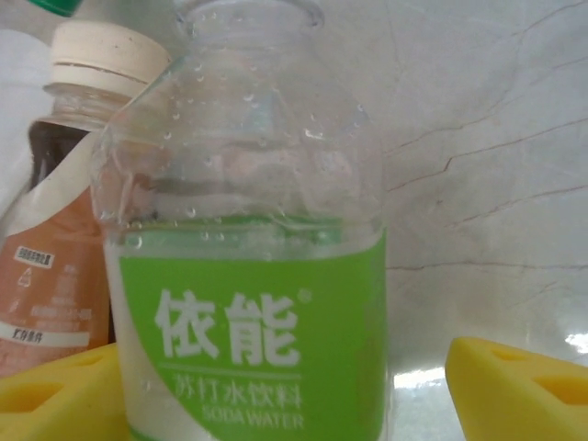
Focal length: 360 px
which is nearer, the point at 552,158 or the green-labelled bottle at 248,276 green-labelled bottle at 248,276
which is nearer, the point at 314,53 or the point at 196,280 point at 196,280
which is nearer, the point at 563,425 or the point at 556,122 point at 563,425
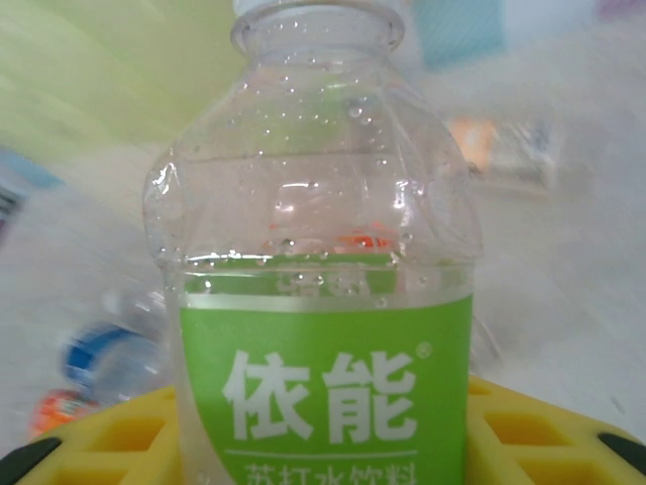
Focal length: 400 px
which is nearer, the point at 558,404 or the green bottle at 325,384 green bottle at 325,384
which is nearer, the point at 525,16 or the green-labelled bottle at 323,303 green-labelled bottle at 323,303
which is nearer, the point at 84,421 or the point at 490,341 point at 84,421
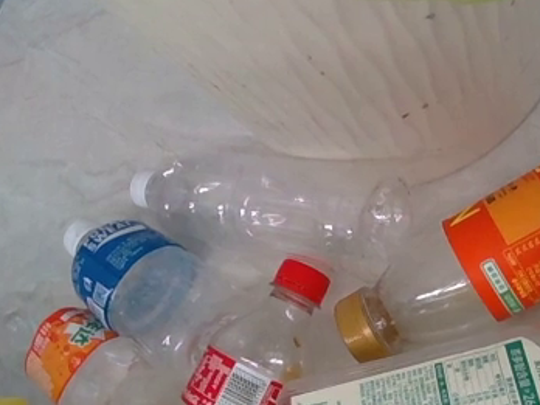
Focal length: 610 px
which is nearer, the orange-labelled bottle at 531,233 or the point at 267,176 orange-labelled bottle at 531,233
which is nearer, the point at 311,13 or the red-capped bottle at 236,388 point at 311,13
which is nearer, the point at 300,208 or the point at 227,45 point at 227,45
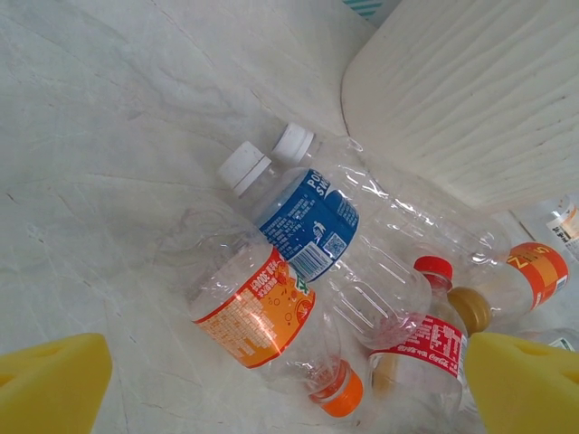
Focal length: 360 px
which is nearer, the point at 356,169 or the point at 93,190 point at 93,190
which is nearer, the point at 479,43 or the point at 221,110 point at 479,43
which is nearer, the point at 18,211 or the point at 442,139 point at 18,211
